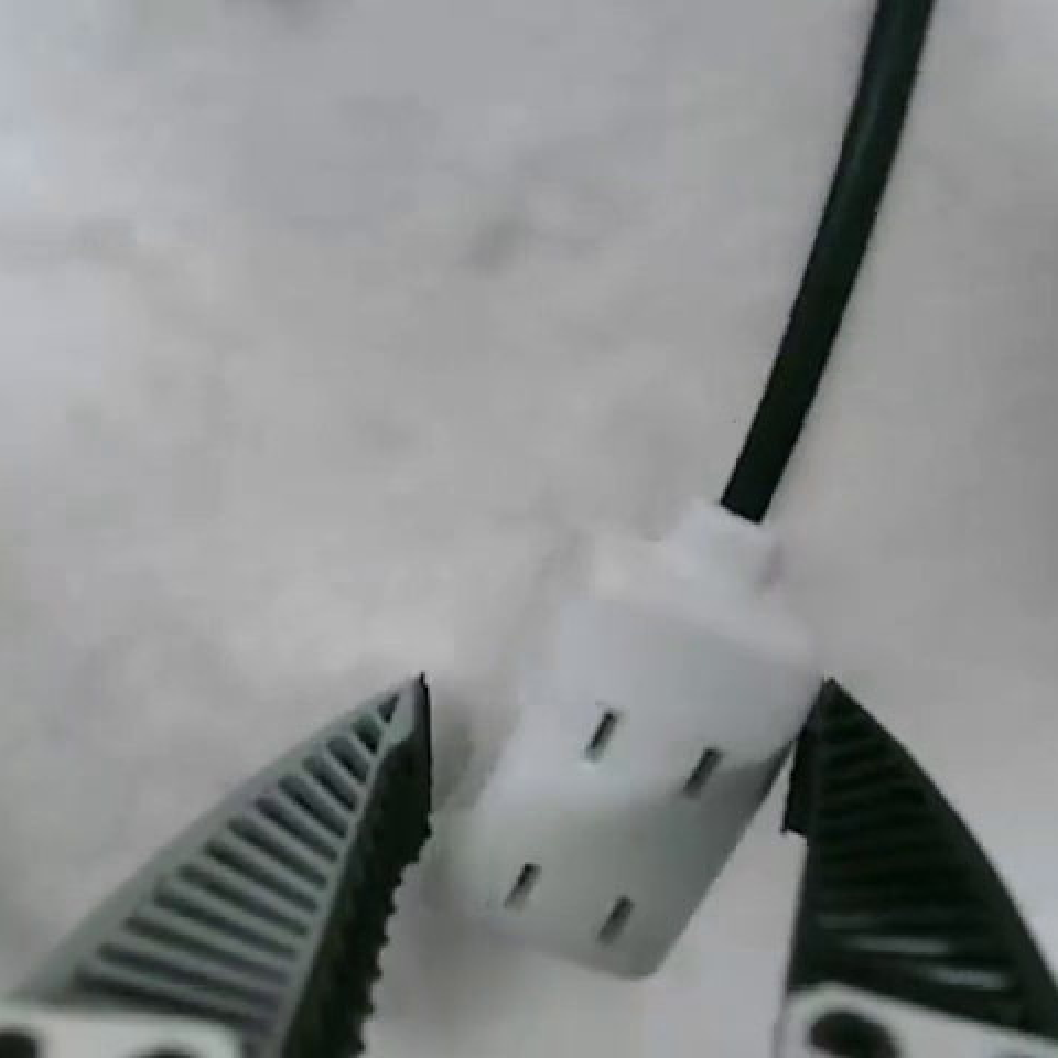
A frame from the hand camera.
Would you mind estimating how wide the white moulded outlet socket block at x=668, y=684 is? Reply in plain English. Just about 3.1cm.
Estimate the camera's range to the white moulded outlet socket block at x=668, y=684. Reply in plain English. Roughly 10.9cm.
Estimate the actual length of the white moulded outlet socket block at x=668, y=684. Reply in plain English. It's 5.7cm long.
